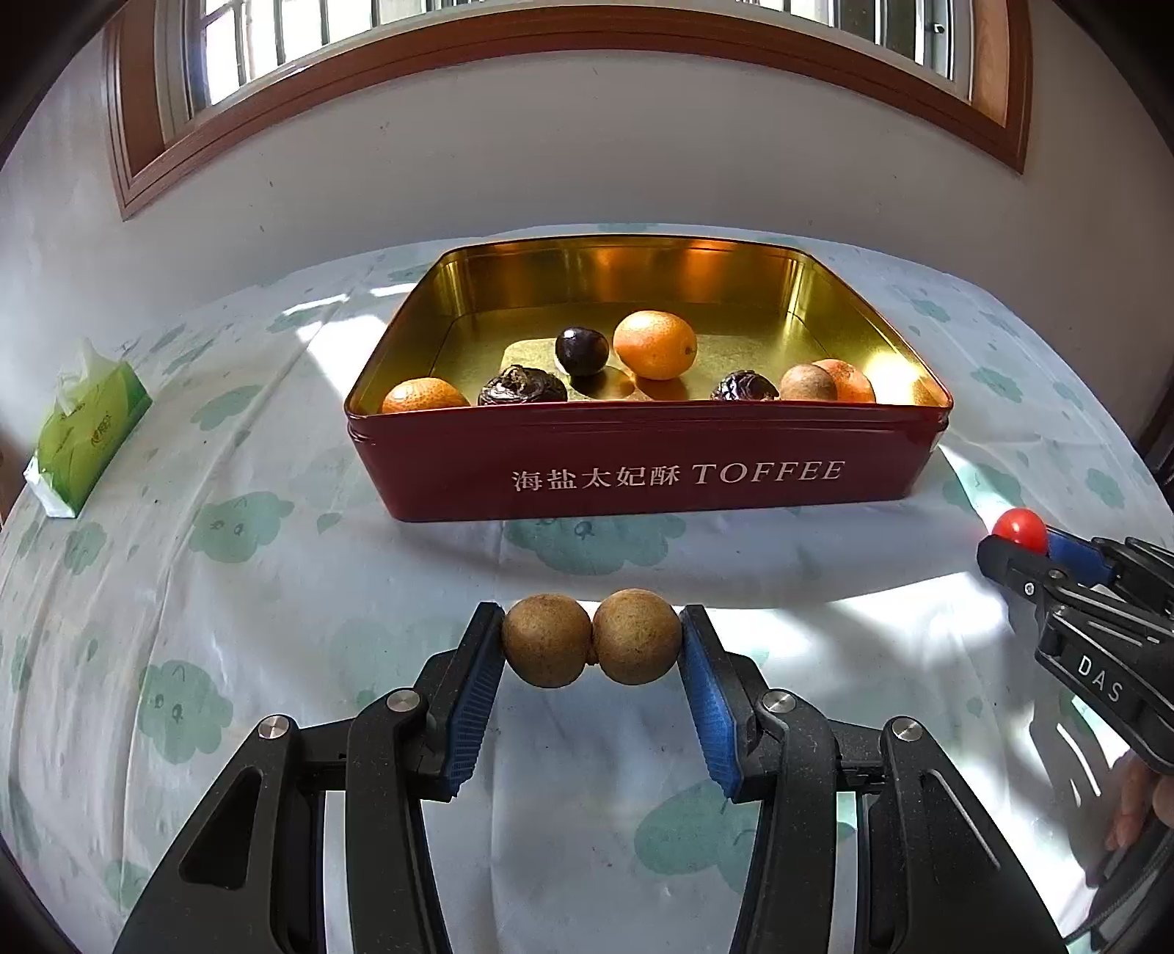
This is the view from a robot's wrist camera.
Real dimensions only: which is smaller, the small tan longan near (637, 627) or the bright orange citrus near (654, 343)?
small tan longan
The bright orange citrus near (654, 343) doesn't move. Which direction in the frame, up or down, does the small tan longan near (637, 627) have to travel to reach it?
up
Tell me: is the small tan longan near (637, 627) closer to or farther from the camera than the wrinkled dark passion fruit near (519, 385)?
closer
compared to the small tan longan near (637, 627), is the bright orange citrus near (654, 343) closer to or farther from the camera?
farther
